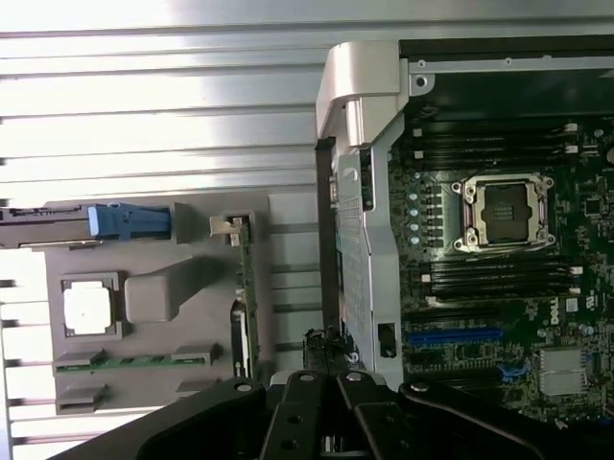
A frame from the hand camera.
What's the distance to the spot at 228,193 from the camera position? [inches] The camera is separated from the spot at 228,193 by 14.6 inches.
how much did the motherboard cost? Can't tell from a photo.
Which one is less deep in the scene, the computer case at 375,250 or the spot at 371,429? Between the computer case at 375,250 and the spot at 371,429, the one that comes first in depth is the spot at 371,429.
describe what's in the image A wrist camera looks down at an open computer case with its motherboard showing, next to a grey tray holding computer parts on a ridged silvery surface.
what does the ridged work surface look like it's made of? It looks like metal, probably aluminium profile.
